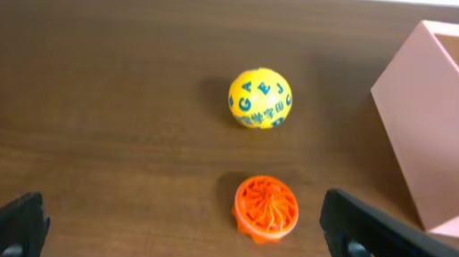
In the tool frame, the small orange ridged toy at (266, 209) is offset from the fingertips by 6.6 cm to the right, 11.1 cm down and 10.5 cm forward.
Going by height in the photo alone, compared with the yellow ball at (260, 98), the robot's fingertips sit lower.
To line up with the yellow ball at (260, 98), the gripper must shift right.
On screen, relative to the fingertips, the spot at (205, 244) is lower.
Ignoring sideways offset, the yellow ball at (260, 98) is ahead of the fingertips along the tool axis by 18.2 cm.
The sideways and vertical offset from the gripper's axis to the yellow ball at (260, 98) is 7.0 cm to the right and 4.5 cm down.
